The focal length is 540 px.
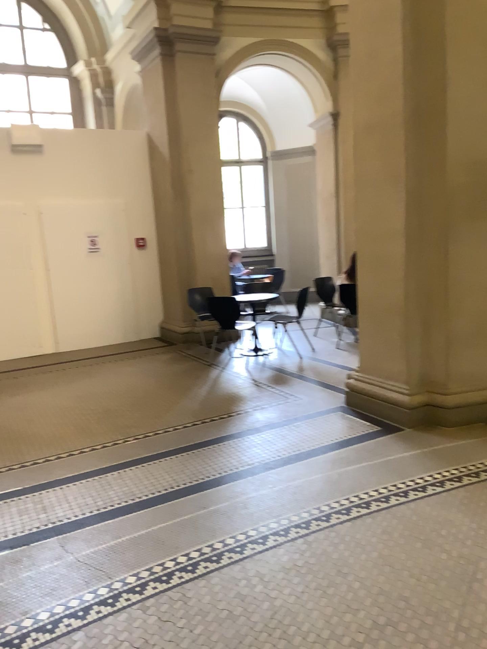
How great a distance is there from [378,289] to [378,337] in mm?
383

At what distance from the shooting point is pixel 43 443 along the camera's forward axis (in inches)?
160

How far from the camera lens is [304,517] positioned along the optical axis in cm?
278

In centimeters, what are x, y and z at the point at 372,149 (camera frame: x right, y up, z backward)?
(94, 127, -397)

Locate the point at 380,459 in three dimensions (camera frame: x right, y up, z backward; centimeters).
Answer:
(86, -86, -344)

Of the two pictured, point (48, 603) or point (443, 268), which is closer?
point (48, 603)

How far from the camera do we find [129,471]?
11.5 feet

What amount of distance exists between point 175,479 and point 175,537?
2.23 ft

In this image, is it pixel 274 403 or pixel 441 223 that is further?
pixel 274 403

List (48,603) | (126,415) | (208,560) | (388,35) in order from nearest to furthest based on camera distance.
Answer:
(48,603), (208,560), (388,35), (126,415)

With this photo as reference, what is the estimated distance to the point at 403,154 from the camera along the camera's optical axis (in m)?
3.82

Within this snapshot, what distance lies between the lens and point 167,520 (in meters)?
2.85

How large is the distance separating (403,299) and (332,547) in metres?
2.03

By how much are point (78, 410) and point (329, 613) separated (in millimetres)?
3306

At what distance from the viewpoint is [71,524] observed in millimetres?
2857

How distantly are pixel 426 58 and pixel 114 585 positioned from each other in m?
3.71

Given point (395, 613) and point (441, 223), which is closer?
point (395, 613)

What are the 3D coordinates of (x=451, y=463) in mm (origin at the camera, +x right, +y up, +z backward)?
(1259, -860, -3295)

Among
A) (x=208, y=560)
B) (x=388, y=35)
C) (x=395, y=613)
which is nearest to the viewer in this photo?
(x=395, y=613)

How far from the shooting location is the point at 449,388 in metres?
3.96

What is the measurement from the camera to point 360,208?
165 inches

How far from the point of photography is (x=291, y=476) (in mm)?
3271

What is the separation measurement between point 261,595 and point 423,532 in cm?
87
